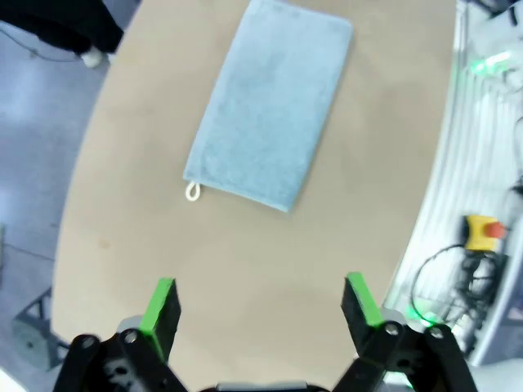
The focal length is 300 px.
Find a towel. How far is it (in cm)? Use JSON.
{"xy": [270, 107], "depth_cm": 45.3}
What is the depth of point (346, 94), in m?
0.451
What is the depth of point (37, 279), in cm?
138.4
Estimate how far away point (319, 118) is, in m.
0.453
